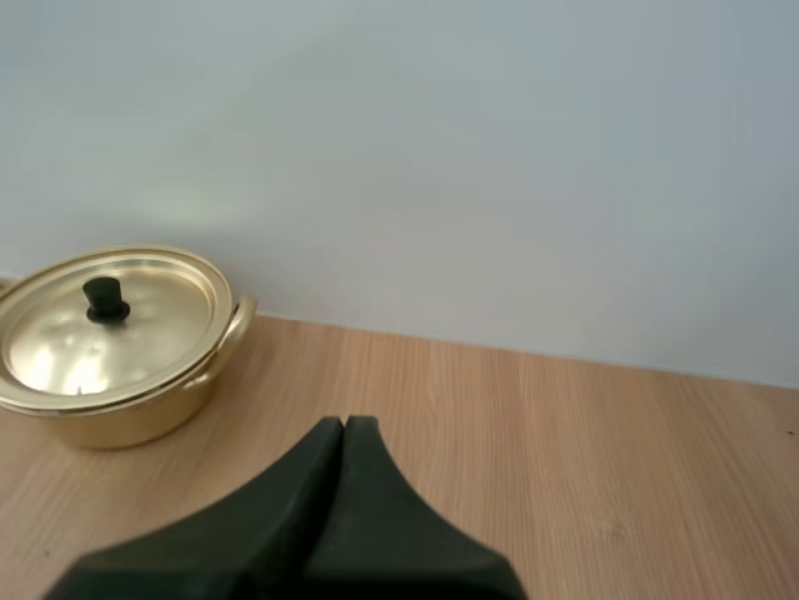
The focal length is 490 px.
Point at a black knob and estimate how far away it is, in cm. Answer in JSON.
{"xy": [104, 290], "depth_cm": 32.8}
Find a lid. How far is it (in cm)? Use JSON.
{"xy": [106, 325], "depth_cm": 33.4}
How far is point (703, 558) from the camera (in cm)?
32.7
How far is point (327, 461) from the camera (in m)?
0.09
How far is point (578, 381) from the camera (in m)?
0.44
